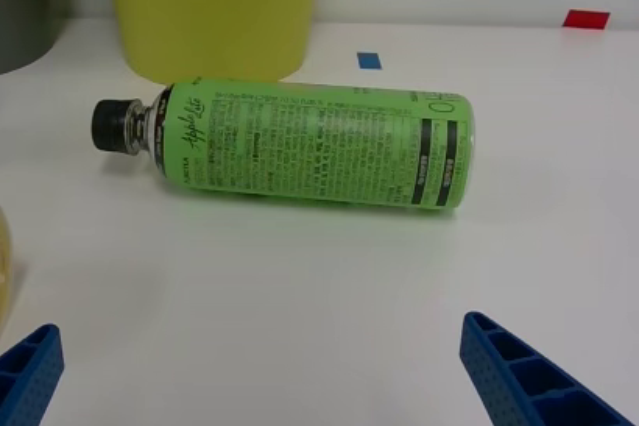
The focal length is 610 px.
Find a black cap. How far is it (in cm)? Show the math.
Location: (108, 128)
Endpoints: (115, 100), (115, 152)
Span in the image = 152 - 100 = 52 px
Real span ≈ 2.9 cm
Distance = focal length × real span / span in the image = 610 × 2.9 / 52 = 34.0 cm
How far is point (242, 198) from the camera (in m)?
0.351
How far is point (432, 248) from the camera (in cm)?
31.7
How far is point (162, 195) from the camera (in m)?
0.352
